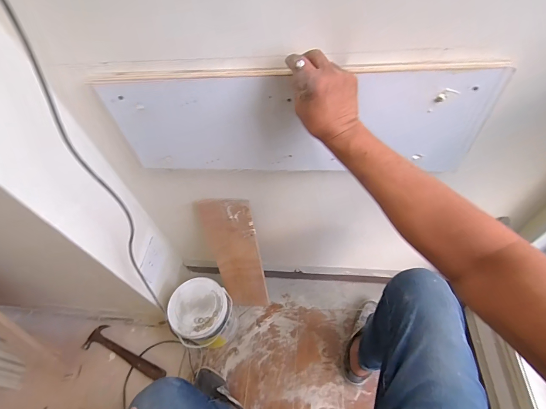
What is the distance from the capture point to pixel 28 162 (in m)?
0.517

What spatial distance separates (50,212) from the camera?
56.1cm

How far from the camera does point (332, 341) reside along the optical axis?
0.957 meters

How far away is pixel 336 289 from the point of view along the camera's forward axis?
1052mm

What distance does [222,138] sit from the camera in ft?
1.919

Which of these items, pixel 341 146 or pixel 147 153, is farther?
pixel 147 153

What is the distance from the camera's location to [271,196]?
92.4 cm

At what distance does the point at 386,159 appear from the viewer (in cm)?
36.8

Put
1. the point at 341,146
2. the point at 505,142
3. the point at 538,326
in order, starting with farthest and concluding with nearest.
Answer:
the point at 505,142, the point at 341,146, the point at 538,326

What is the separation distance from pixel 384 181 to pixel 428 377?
0.353 meters

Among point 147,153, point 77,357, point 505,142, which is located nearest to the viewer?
point 147,153

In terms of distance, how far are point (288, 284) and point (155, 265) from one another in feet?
1.533

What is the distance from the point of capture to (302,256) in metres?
1.018

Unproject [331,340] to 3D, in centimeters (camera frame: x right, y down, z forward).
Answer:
(18.8, 43.8, 95.8)

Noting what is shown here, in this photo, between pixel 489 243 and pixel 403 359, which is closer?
pixel 489 243

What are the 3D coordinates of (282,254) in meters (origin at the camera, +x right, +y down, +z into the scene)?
(0.032, 0.172, 1.020)

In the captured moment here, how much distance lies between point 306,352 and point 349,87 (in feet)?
2.770

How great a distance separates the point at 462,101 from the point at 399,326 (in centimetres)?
40.2

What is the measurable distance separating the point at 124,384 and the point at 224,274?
0.462 metres

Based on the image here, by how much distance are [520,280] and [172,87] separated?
20.57 inches

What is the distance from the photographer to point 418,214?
0.335m

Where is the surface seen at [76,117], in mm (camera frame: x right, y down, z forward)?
(-388, -173, 590)

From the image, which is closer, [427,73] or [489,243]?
[489,243]
